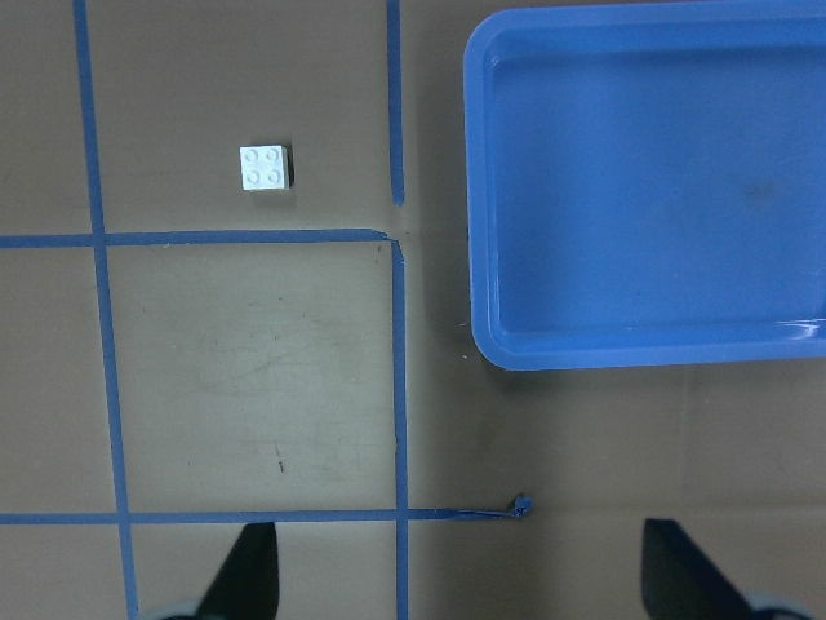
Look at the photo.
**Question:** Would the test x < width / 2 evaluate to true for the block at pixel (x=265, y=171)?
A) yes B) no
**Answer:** A) yes

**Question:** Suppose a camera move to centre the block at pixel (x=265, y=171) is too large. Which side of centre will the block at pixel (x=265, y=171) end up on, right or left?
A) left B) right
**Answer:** B) right

